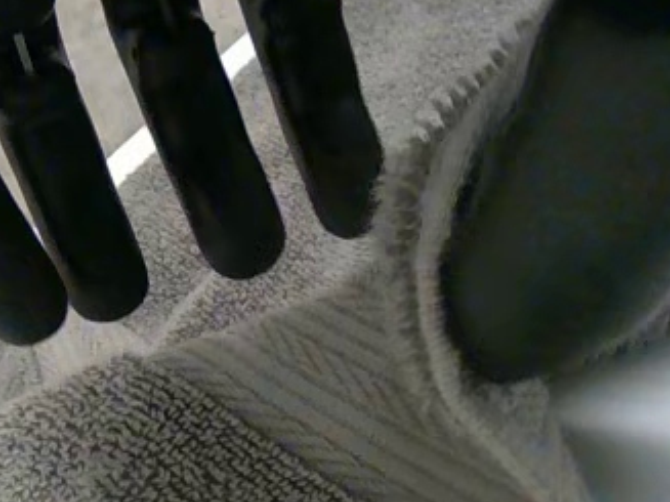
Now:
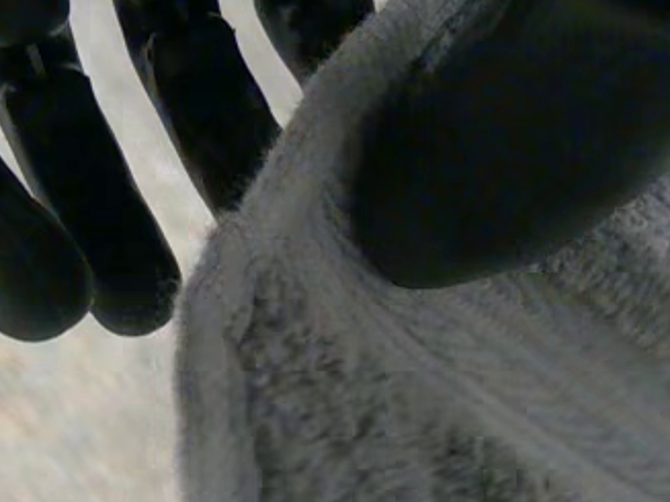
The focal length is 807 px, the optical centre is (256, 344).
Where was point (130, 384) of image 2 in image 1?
out of view
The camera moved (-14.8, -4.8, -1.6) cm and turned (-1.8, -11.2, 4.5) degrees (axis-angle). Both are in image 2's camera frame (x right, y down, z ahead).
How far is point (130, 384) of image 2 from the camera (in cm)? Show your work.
Same point in image 1: out of view, so can't triangulate
Estimated depth ~ 61.7 cm
